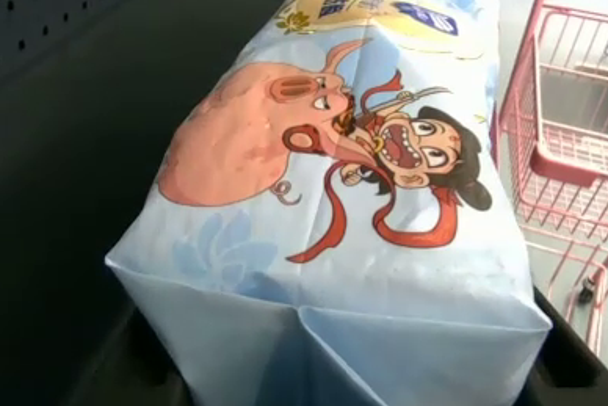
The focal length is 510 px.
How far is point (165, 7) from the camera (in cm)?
43.6
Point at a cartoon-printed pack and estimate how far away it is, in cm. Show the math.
Location: (318, 261)
Endpoints: (127, 288), (517, 229)
Size in pixels = √((517 - 127)² + (288 - 229)²) = 394 px
True size ≈ 6.1 cm
Depth = focal length · true size / size in pixels = 510 · 6.1 / 394 = 7.9 cm
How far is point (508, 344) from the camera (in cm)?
7.1
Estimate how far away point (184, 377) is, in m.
0.081
